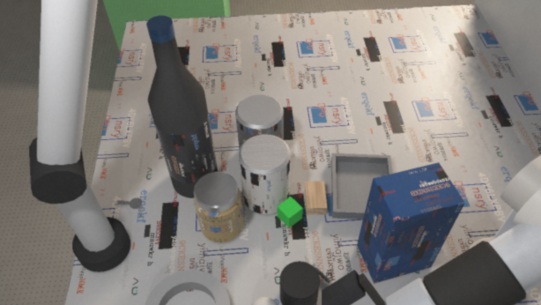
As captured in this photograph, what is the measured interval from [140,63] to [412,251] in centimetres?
65.7

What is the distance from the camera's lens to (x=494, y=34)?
3.345 ft

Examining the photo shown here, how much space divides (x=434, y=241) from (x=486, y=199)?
0.637 ft

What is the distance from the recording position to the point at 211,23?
1.062m

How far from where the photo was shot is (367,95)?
2.967 ft

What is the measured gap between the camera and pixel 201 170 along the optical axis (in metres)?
0.714

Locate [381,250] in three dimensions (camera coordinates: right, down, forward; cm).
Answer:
(14.1, 12.4, 59.9)

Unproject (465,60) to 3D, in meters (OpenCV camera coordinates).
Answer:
(0.400, -0.188, 0.967)

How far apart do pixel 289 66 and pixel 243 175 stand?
0.357 metres

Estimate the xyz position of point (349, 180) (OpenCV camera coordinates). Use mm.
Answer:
(129, 45, 773)

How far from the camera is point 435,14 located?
1.071 meters

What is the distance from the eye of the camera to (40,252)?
155.0 centimetres

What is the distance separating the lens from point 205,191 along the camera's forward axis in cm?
65.0

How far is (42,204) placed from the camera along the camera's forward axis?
1.672m

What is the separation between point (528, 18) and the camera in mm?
892

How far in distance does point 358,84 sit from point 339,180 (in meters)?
0.242
